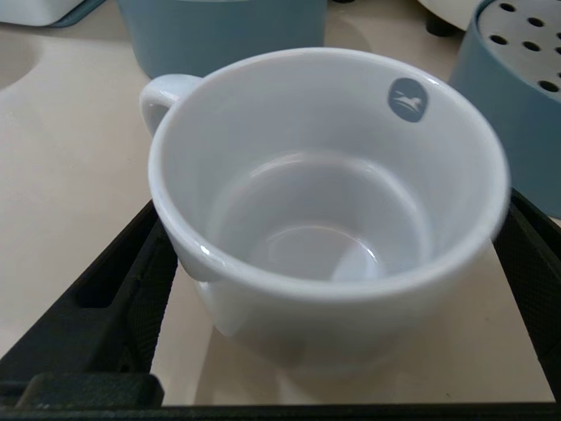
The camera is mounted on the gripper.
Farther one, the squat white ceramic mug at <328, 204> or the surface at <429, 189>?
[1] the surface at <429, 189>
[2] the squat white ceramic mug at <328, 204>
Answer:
[2]
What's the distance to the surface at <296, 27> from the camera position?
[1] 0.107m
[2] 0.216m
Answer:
[2]
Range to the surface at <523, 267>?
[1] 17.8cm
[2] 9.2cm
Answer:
[2]
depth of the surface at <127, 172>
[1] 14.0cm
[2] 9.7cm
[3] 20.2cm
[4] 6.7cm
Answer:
[3]
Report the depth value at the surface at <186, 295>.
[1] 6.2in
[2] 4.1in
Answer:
[1]
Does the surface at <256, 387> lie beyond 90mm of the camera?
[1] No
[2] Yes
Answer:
[2]
